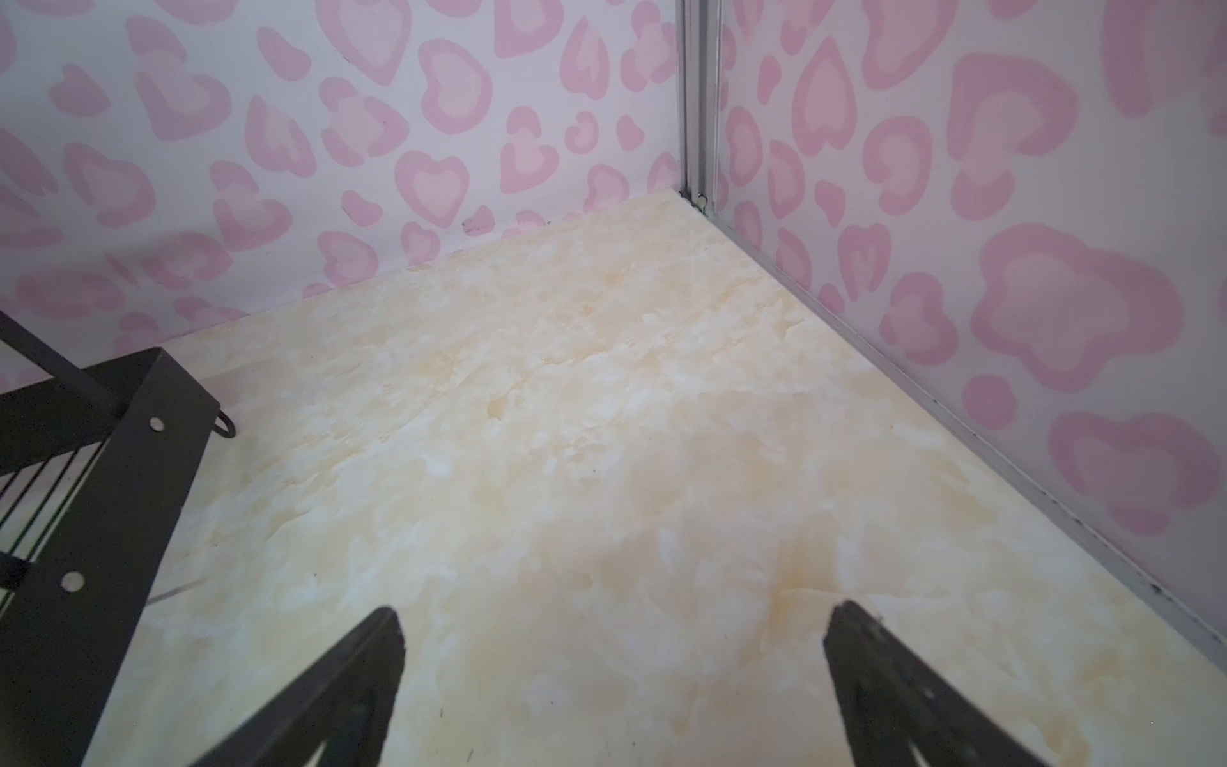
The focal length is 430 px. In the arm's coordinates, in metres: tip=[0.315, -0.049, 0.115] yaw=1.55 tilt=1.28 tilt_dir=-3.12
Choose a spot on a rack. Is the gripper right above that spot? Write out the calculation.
Rack: at (100, 465)
Going straight down, the gripper lands at: (651, 733)
Error right in the picture ≈ -0.280 m
Error up in the picture ≈ 0.109 m
Picture right, in the arm's axes = (cos(yaw), sin(yaw)) = (cos(1.55), sin(1.55)) = (0.021, 1.000)
Picture up, in the arm's axes = (-sin(yaw), cos(yaw)) = (-1.000, 0.021)
Move = error right × picture right + error up × picture up = -0.280 × (0.021, 1.000) + 0.109 × (-1.000, 0.021) = (-0.115, -0.278) m
Target = tip + move = (0.315, -0.049) + (-0.115, -0.278) = (0.200, -0.327) m
Length of the move = √((-0.115)² + (-0.278)²) = 0.301 m
Lined up (within 0.02 m)? 0.301 ≥ 0.02, so no
